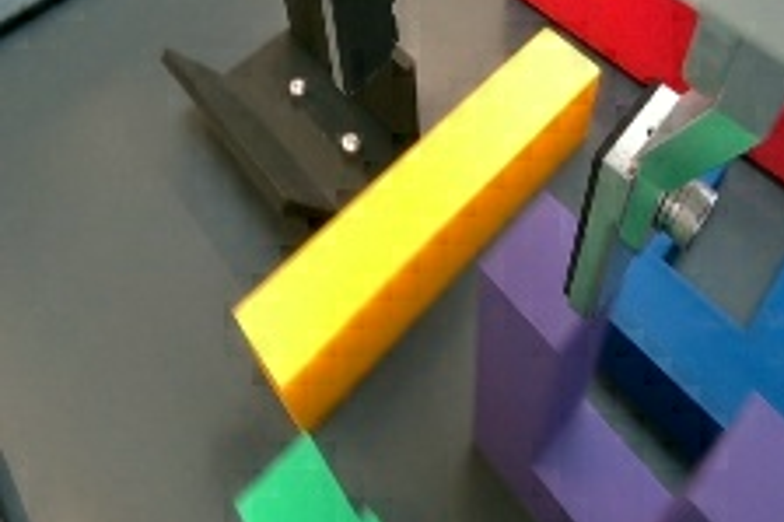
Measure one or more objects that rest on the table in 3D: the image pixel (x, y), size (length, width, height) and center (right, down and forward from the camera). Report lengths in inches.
1. yellow rectangular block: [337, 306]; [7.7, 1.6, 1.5]; [0.9, -0.6, 10.6] in

